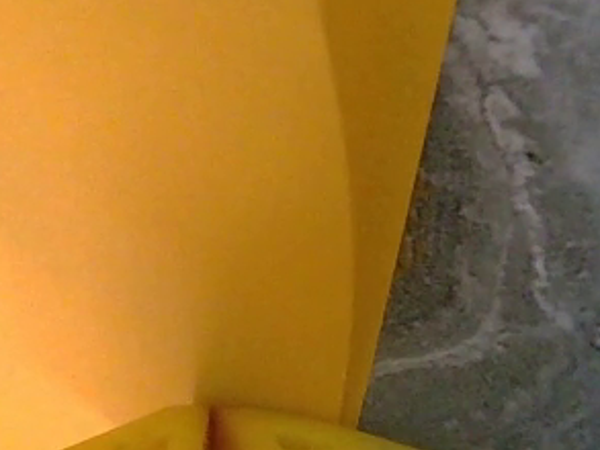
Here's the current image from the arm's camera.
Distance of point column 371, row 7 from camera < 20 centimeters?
Yes

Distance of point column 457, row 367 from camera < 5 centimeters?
No

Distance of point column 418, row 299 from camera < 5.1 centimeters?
No

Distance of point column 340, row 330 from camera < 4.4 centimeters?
No

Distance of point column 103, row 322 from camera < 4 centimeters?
No

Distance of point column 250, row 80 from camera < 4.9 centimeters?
No

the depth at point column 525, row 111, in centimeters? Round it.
Point column 525, row 111 is at a depth of 7 centimeters.

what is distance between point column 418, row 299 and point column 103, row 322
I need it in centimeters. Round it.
Point column 418, row 299 and point column 103, row 322 are 4 centimeters apart.

